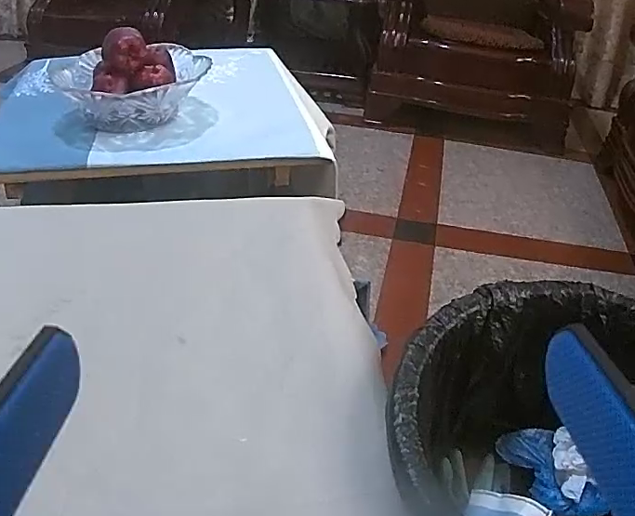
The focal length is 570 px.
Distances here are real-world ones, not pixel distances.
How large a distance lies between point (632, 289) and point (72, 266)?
137.8cm

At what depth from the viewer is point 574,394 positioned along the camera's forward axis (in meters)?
0.11

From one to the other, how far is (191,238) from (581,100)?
2.58 meters

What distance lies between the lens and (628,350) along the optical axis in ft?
1.66

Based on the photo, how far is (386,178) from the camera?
1.82 m

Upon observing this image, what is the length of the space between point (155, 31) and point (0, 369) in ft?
6.55

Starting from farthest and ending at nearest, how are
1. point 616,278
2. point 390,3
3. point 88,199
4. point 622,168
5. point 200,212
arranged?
point 390,3 → point 622,168 → point 616,278 → point 88,199 → point 200,212

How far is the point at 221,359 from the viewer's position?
19.08 inches

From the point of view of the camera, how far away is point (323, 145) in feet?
2.80

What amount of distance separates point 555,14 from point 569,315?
5.784ft

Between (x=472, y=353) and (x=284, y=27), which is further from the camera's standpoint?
(x=284, y=27)

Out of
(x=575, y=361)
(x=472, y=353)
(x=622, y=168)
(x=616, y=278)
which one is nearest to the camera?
(x=575, y=361)

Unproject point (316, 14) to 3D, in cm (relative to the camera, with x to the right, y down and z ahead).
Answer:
(-0.3, -106.0, 234.0)

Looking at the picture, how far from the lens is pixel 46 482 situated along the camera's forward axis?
0.36m

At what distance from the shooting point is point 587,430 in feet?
0.33

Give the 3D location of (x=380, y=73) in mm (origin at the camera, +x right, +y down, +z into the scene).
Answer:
(241, -689, 2066)

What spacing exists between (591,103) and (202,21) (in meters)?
1.96

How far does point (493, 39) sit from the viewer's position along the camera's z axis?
1.98m

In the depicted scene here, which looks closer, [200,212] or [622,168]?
[200,212]

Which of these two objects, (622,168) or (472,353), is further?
(622,168)

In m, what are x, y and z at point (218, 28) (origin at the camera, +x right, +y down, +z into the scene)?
(-0.459, -1.050, 2.457)

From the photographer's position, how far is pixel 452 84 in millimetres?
2018

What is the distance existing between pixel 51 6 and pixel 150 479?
8.391ft
